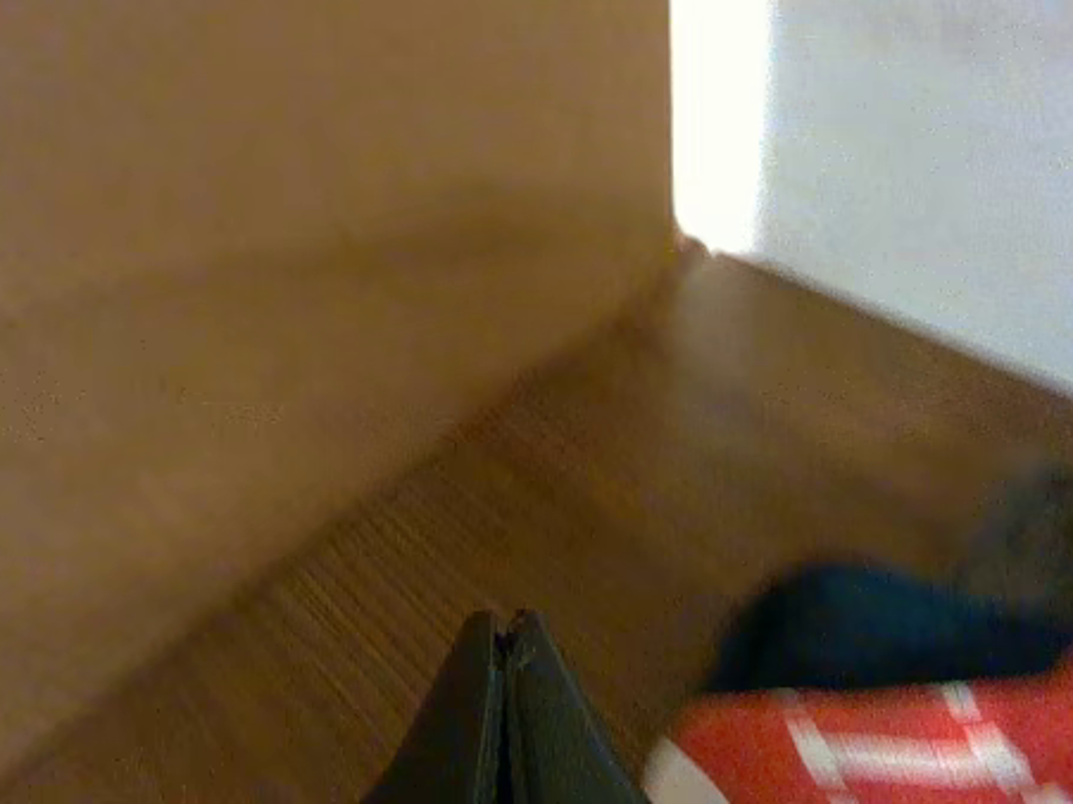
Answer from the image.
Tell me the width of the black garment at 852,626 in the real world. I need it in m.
0.024

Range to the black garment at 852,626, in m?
0.165

